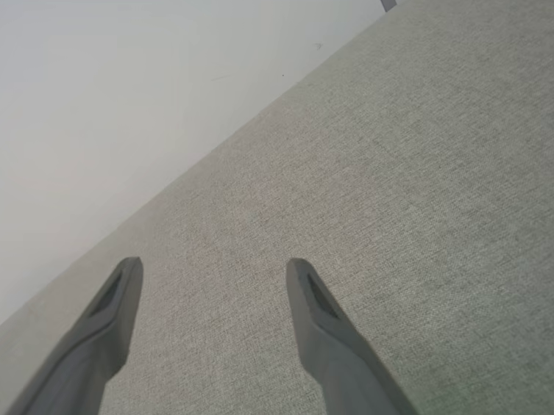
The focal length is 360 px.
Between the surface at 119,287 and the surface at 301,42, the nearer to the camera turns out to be the surface at 119,287.
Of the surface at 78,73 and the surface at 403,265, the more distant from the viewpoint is the surface at 78,73.
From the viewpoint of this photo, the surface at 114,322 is 8 cm away.
